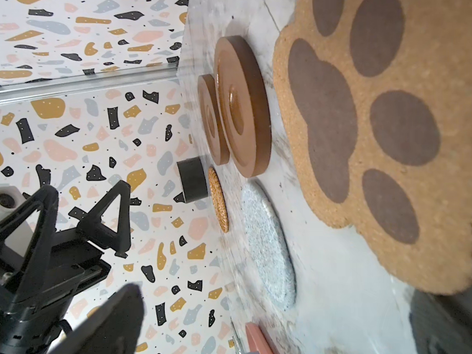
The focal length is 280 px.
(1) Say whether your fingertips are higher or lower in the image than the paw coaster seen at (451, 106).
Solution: The fingertips are lower in the image.
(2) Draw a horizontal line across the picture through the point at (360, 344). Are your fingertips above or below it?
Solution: In the picture, the fingertips are above the point at (360, 344).
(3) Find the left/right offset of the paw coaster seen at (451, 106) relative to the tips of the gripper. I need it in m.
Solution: Approximately 0.041 m right.
